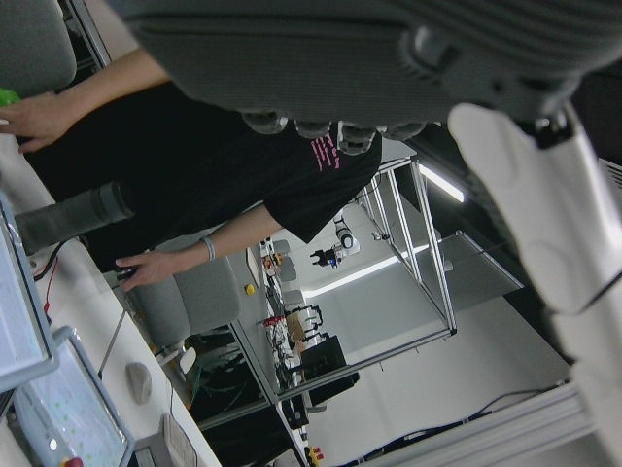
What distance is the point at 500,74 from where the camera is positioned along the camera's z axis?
0.265 feet

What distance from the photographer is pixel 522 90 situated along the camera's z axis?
0.277ft

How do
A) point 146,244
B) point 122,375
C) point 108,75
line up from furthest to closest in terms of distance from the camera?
point 146,244 → point 122,375 → point 108,75

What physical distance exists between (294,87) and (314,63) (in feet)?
0.04

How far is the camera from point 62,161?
1074 mm

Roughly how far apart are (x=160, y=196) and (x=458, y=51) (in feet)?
3.65

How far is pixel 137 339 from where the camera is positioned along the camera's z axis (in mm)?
1200

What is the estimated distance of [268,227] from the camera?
1.25 meters

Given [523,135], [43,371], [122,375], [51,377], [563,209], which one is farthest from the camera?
[122,375]

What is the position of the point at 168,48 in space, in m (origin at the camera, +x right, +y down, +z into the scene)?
(-0.030, -0.038, 0.092)

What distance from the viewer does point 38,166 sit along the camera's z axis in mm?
1069

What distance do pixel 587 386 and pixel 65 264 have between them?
39.07 inches

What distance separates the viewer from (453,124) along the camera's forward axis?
0.13 m

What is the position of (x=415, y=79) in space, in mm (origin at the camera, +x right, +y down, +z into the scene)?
(21, -31, 92)

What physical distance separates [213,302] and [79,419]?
48.58 inches

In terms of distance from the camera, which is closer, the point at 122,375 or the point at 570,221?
the point at 570,221

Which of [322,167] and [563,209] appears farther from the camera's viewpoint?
[322,167]

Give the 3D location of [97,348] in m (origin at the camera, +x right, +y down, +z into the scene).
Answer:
(-0.469, 0.256, 0.980)

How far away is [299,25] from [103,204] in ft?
2.78

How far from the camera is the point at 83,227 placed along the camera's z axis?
0.85 metres

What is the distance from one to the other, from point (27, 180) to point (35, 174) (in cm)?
4.7

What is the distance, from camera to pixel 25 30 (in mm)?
1049

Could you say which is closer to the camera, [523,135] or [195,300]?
[523,135]
